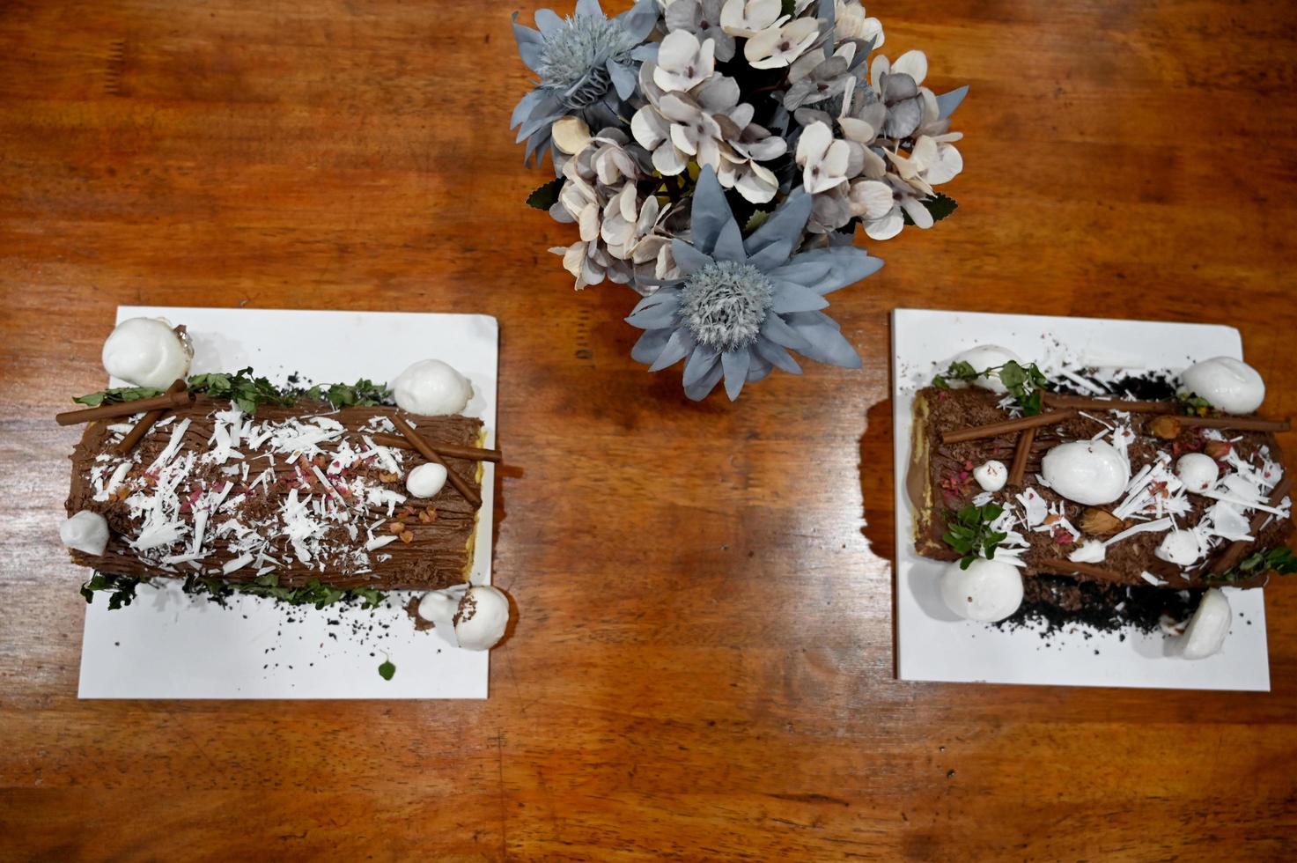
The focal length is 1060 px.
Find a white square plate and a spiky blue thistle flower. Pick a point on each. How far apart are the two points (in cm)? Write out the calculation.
White square plate: pixel (266, 626), depth ~ 67.1 cm
Spiky blue thistle flower: pixel (746, 298), depth ~ 49.0 cm
Offset across the image ~ 34.1 cm
Depth offset = 67.1 - 49.0 = 18.1 cm
Total distance = sqrt(offset across the image**2 + depth offset**2) = sqrt(34.1**2 + 18.1**2) = 38.6 cm
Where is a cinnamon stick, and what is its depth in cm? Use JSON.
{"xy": [1110, 404], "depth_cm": 65.0}
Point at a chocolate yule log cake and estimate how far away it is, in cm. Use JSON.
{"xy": [282, 485], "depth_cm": 60.3}
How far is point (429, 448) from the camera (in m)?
0.616
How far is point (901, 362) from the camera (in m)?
0.711
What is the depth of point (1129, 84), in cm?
76.4
